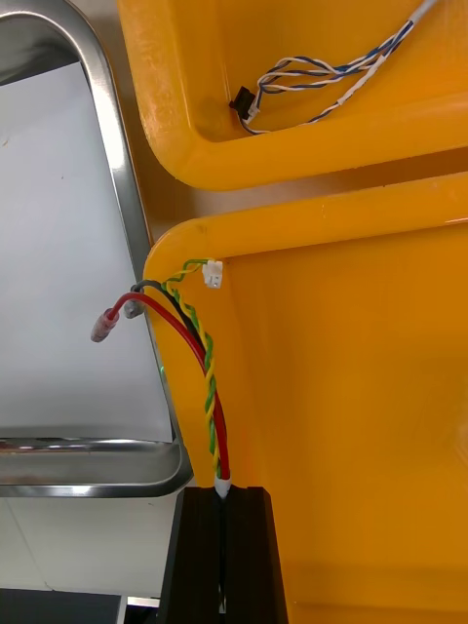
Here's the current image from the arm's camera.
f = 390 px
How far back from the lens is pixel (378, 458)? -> 226 millimetres.
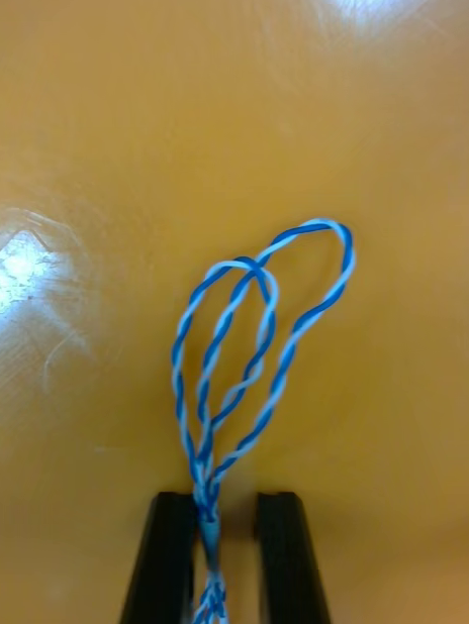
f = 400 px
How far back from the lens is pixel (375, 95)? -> 70 millimetres.
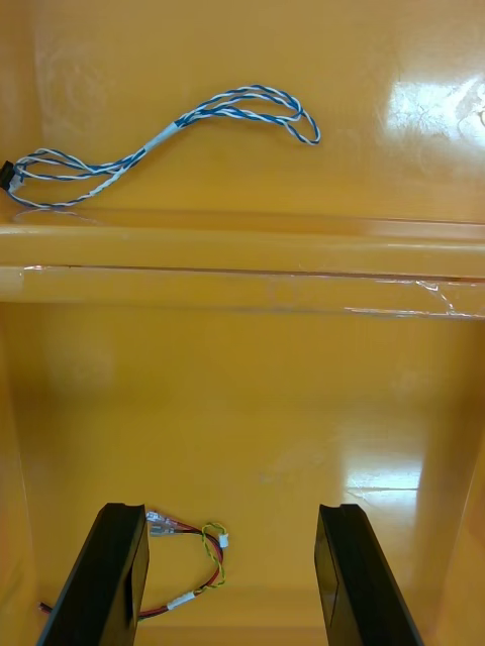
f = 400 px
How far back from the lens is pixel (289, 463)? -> 260 millimetres.
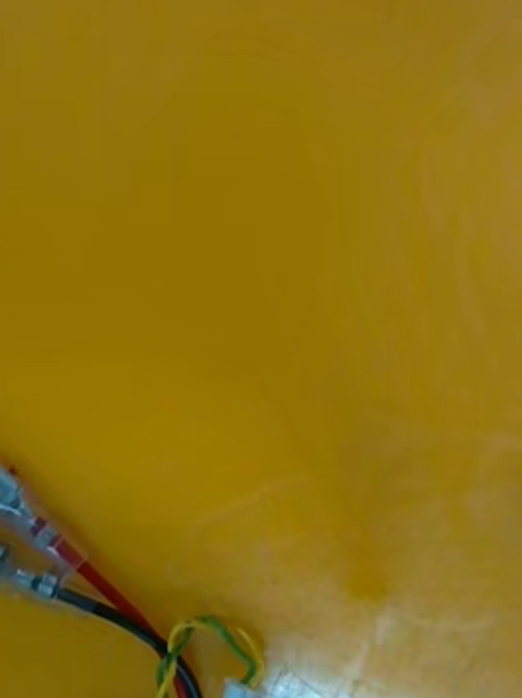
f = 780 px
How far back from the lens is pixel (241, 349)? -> 107 millimetres.
